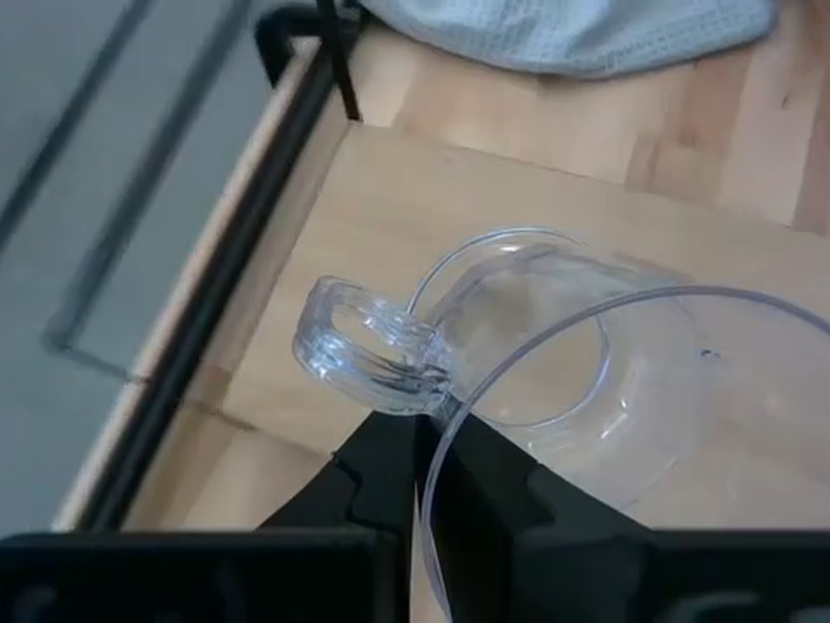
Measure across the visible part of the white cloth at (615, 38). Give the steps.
True size ≈ 22.7 cm
Opposite edges: (417, 38), (753, 38)
Apparent size = 753 - 417 = 336 px
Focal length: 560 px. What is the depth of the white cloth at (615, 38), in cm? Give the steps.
Depth = focal length · true size / apparent size = 560 · 22.7 / 336 = 37.8 cm
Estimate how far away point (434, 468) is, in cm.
8.8
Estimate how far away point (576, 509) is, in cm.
6.2
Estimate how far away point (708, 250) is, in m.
0.296
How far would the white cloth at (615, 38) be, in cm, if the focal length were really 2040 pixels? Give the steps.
Depth = focal length · true size / apparent size = 2040 · 22.7 / 336 = 137.8 cm
